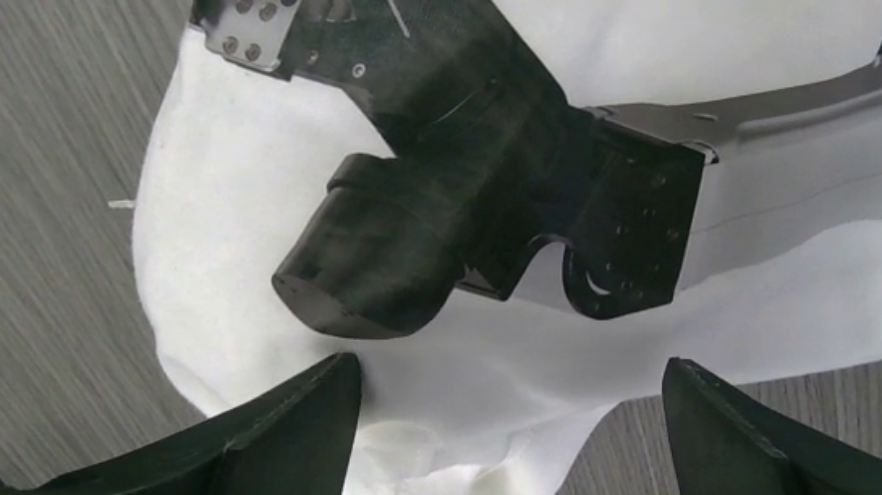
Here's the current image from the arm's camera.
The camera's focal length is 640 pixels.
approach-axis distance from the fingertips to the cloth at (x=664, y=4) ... 1.7 inches
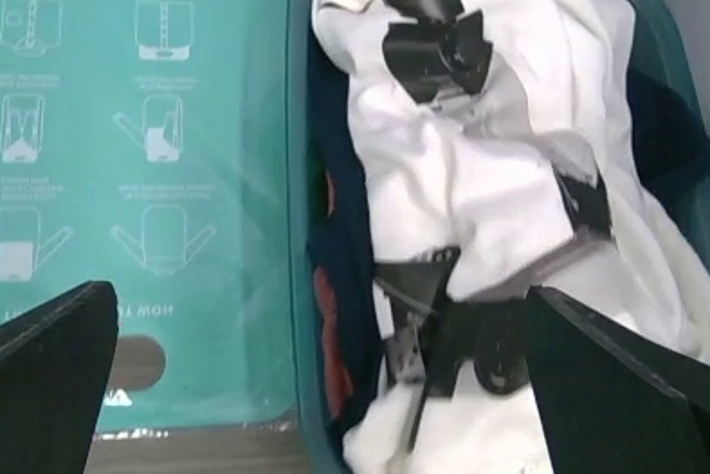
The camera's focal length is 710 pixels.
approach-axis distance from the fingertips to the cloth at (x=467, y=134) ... 6.3 inches
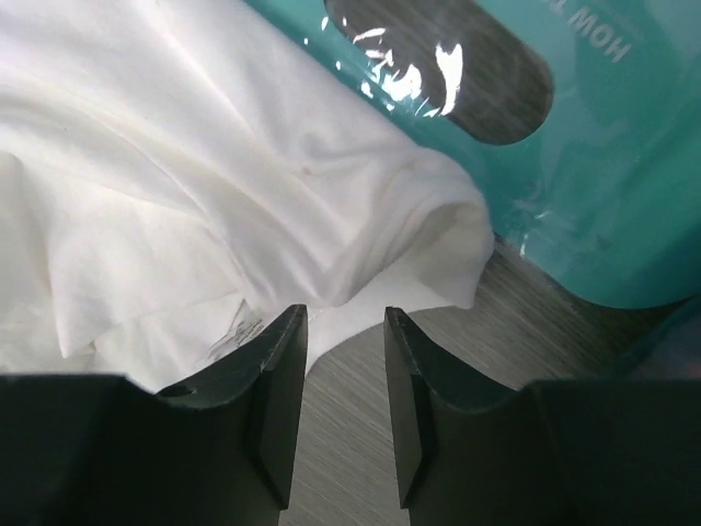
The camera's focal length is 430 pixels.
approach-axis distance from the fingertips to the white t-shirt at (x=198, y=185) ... 1.5 inches
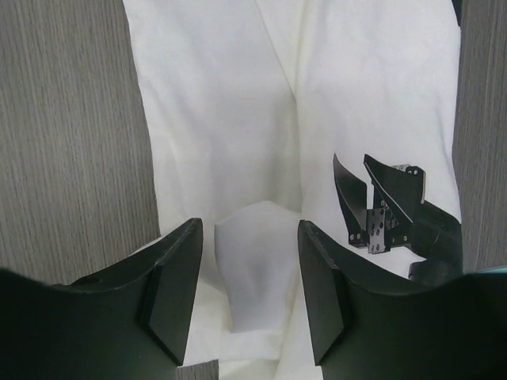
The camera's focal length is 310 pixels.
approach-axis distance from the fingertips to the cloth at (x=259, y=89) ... 3.7 inches
